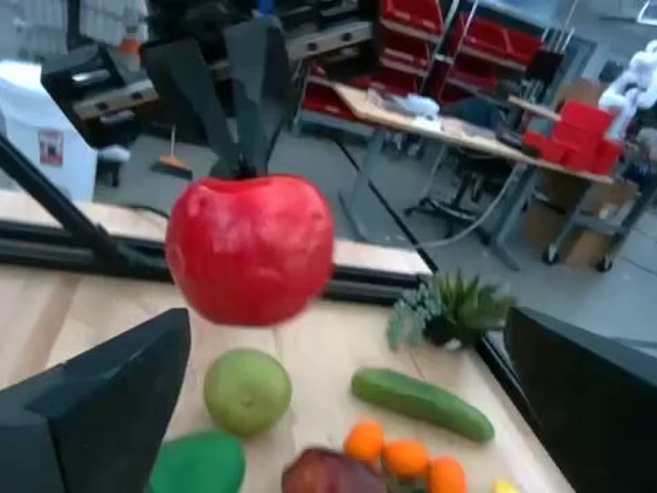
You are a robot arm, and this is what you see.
### If a zoomed-in crop is centered on the dark red apple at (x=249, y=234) and I want it on the cucumber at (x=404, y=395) instead, which way do I slide the crop, left or right? Format: JSON
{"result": "right"}

### Moving leftward in the image from the cucumber, is the gripper heading away from or toward the dark red apple? Format: JSON
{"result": "toward"}

### Consider two claims. First: the dark red apple is farther from the lens than the cucumber. Second: the cucumber is farther from the lens than the dark red apple. Which one is correct, the second claim or the first claim? Format: JSON
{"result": "the second claim"}

